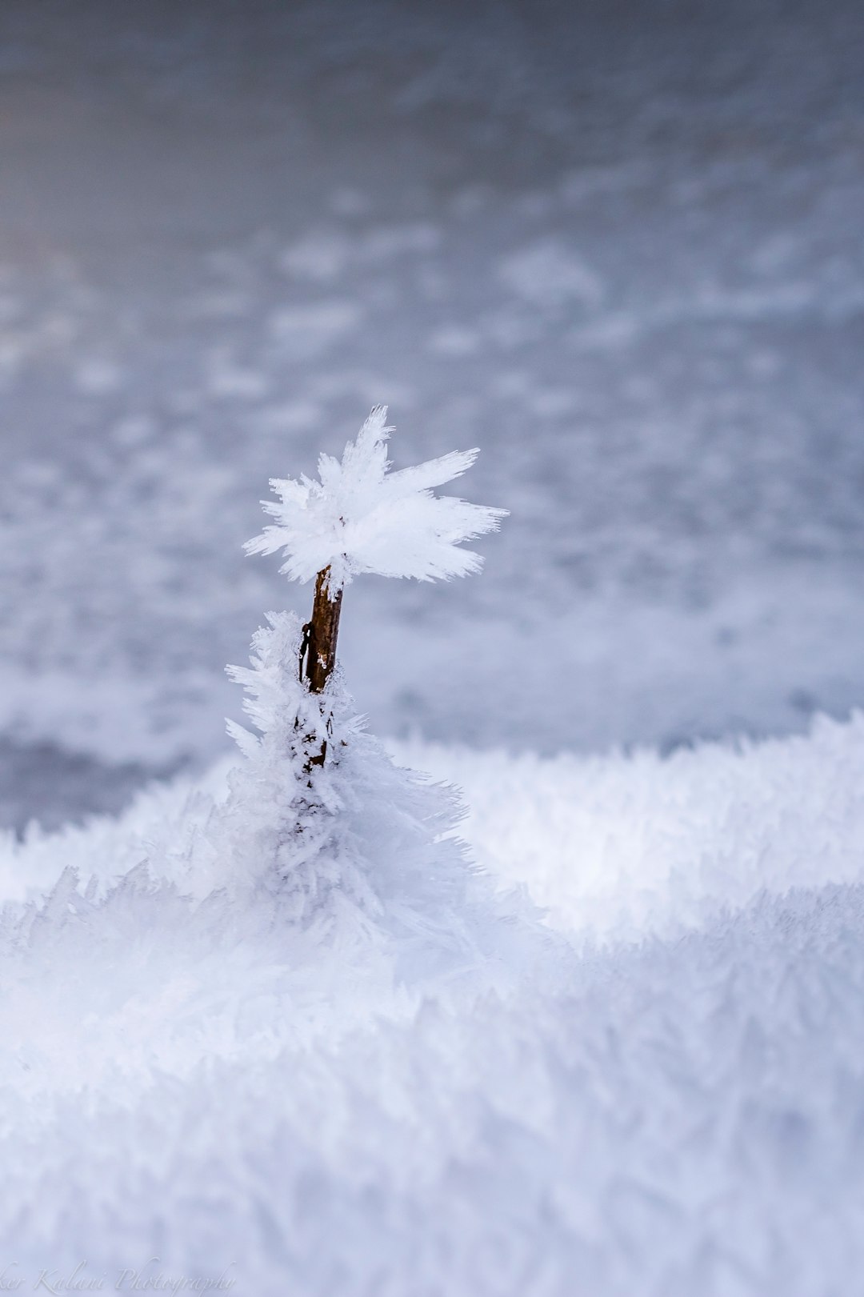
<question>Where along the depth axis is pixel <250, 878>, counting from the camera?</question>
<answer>Depth: 8.3 in.</answer>
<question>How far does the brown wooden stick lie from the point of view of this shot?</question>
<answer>About 8.2 in.</answer>
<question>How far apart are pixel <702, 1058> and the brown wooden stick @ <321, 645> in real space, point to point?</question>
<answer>Around 3.6 in.</answer>
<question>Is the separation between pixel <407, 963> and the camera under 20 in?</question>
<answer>Yes</answer>
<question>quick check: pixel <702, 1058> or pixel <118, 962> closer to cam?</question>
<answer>It looks like pixel <702, 1058> is nearer.</answer>
